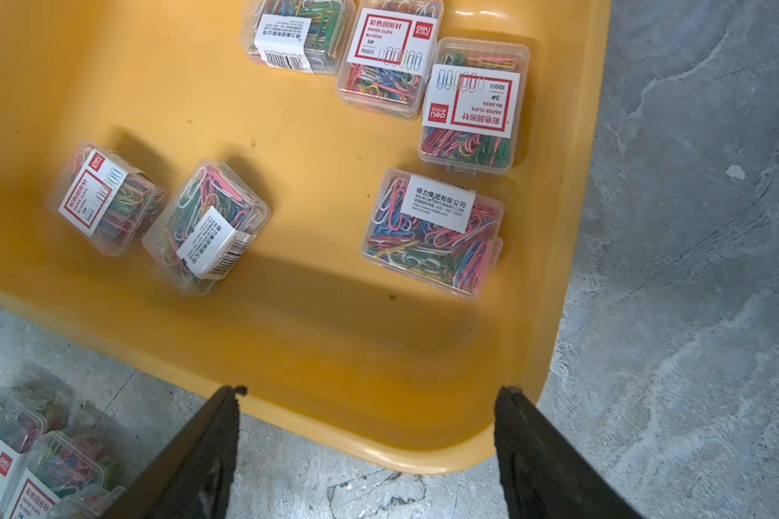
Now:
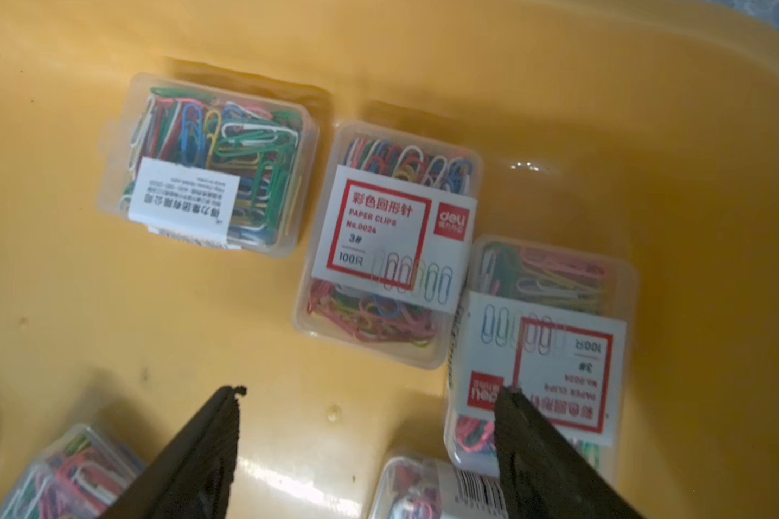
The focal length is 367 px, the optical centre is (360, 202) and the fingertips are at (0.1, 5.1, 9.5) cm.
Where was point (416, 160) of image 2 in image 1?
[407, 7]
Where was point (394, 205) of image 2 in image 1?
[391, 24]
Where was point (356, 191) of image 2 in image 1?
[372, 19]
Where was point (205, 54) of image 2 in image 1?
out of view
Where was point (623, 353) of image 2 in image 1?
[517, 90]
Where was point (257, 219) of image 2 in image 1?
[319, 47]
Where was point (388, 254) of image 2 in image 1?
[387, 48]
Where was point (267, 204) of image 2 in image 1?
[324, 40]
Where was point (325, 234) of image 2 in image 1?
[354, 41]
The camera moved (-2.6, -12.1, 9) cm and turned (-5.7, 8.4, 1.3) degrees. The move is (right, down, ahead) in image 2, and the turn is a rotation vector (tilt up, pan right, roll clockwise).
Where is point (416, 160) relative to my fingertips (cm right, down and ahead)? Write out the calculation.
In image 1: (407, 7)
Lens distortion: small, but non-square pixels can throw off triangulation
Estimated depth ~ 12.2 cm
Right of the camera = (x - centre x) * depth / focal length = (416 - 360) * 12.2 / 367 = 1.9 cm
Down from the camera = (y - centre y) * depth / focal length = (160 - 202) * 12.2 / 367 = -1.4 cm
From the fingertips = (right, down, depth) - fingertips = (1.9, -1.4, 12.2) - (0.1, 5.1, 9.5) = (1.8, -6.5, 2.7) cm
Is that point where the fingertips would close? no
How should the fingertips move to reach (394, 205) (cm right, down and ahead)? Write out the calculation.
In image 1: (391, 24)
Lens distortion: small, but non-square pixels can throw off triangulation
Estimated depth ~ 11.8 cm
Right of the camera = (x - centre x) * depth / focal length = (394 - 360) * 11.8 / 367 = 1.1 cm
Down from the camera = (y - centre y) * depth / focal length = (205 - 202) * 11.8 / 367 = 0.1 cm
From the fingertips = (right, down, depth) - fingertips = (1.1, 0.1, 11.8) - (0.1, 5.1, 9.5) = (1.0, -5.0, 2.3) cm
Is that point where the fingertips would close? no
